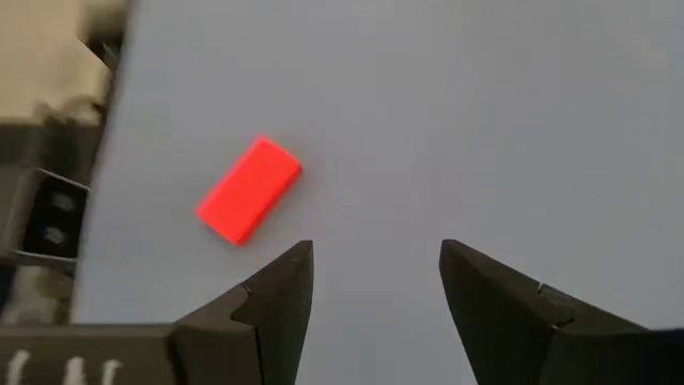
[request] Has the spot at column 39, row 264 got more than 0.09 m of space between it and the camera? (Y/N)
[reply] Y.
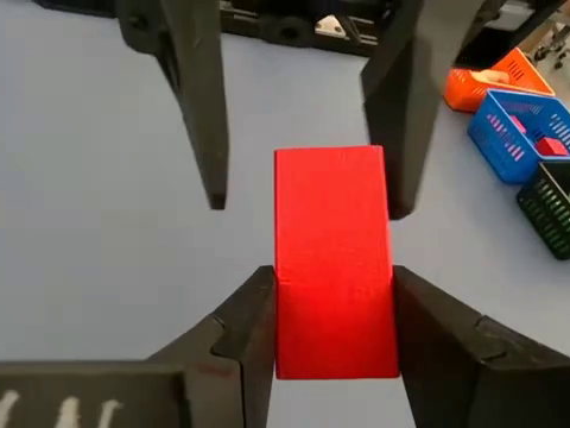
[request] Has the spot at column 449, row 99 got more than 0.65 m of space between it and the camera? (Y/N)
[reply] N.
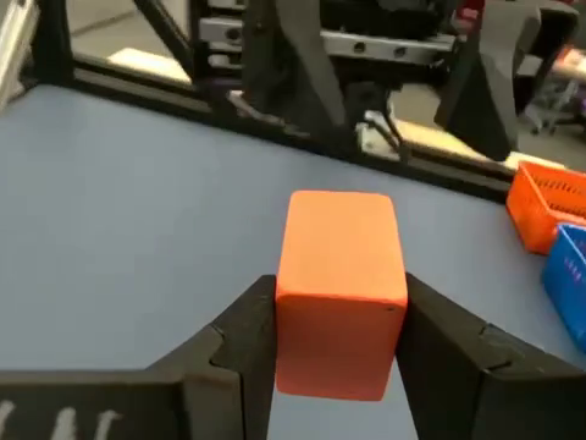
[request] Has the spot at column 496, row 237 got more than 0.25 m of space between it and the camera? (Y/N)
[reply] Y.
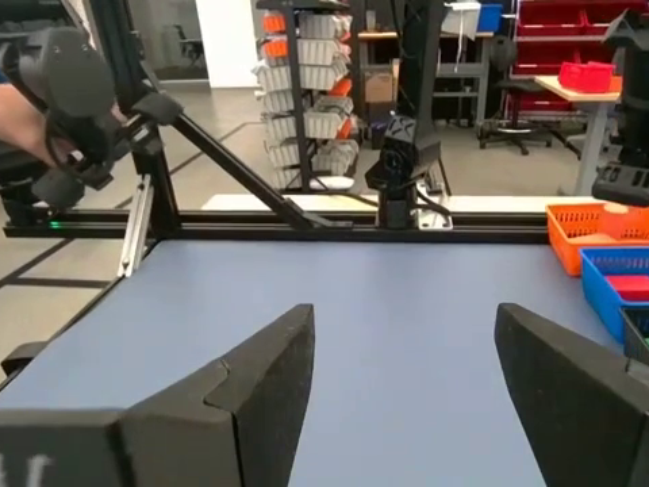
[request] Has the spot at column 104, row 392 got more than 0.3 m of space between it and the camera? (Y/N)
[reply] Y.
